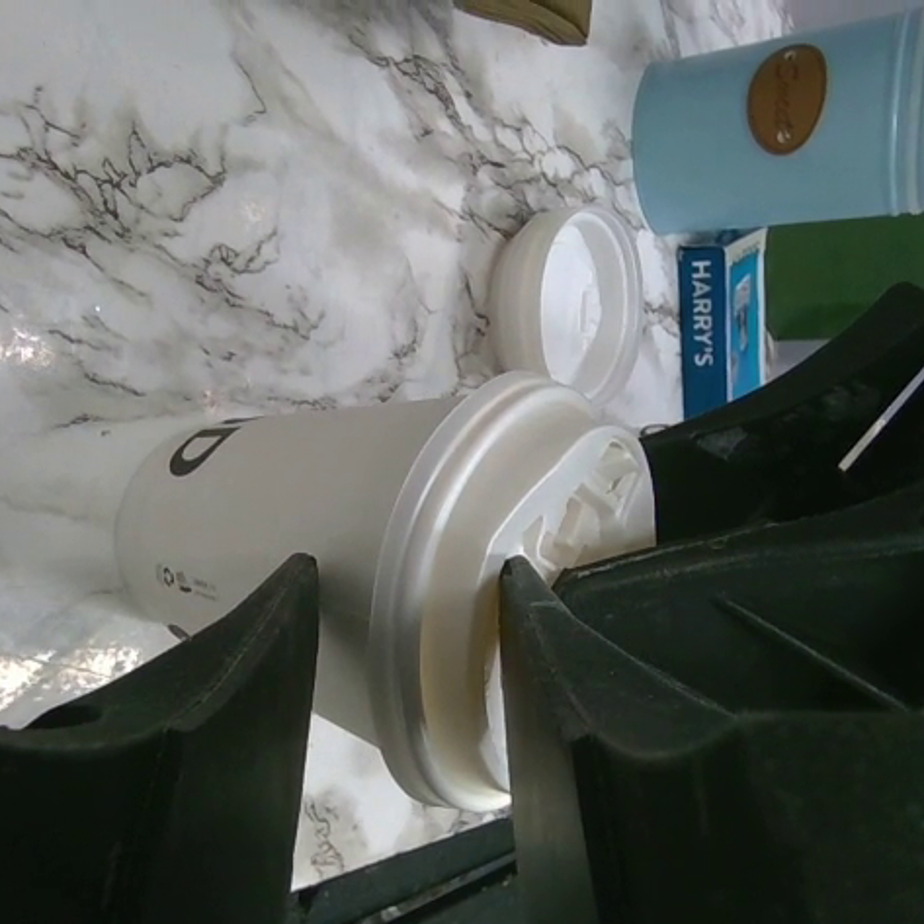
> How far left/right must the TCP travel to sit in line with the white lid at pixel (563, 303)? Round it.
Right: 0.06 meters
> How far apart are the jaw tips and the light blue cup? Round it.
0.39 meters
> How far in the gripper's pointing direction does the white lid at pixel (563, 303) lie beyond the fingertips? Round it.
0.20 meters
